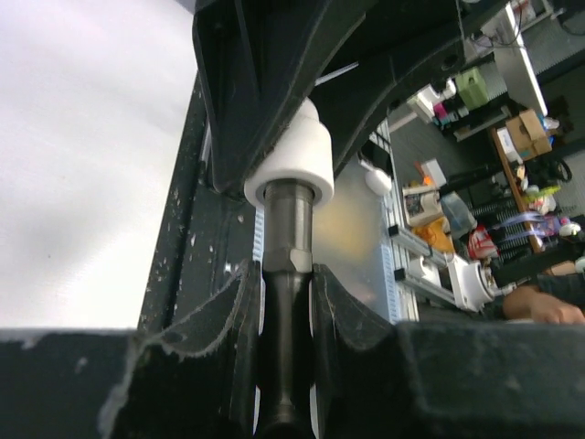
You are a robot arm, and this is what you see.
The real-world distance between the spot at (434, 187) and the spot at (16, 80) is approximately 3241 mm.
The real-world distance between the spot at (109, 48) and the spot at (41, 166) is approximately 213 mm.
The real-world distance between the spot at (199, 315) and the spot at (5, 214) is approximately 348 mm.
